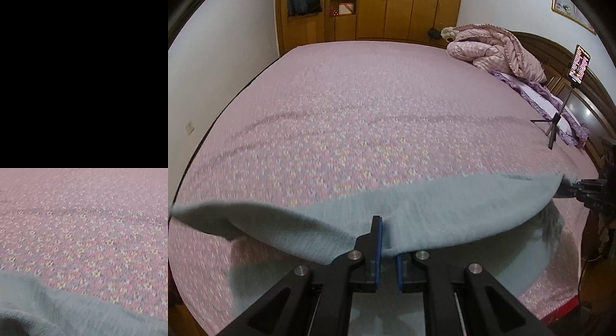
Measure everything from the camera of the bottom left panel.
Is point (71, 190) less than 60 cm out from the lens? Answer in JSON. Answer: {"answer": true}
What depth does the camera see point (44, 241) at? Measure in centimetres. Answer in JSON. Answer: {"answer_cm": 33.3}
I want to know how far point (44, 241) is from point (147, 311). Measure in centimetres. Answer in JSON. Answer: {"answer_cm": 20.3}
